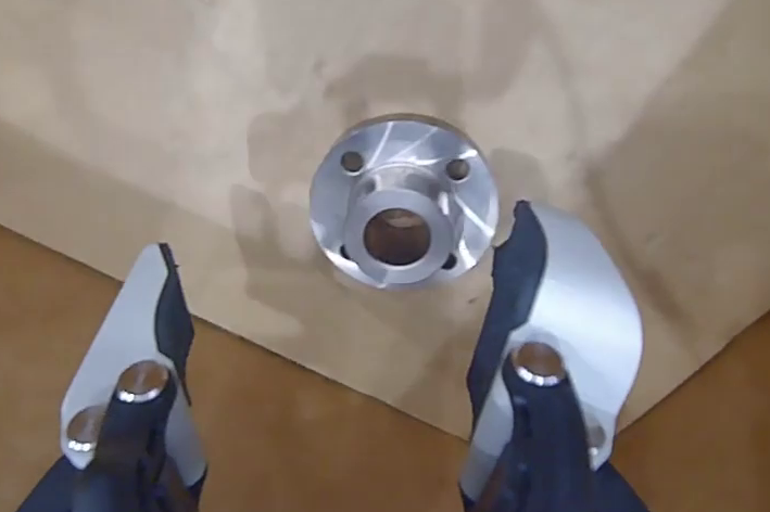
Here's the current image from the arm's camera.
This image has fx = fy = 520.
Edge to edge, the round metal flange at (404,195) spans 2 inches.
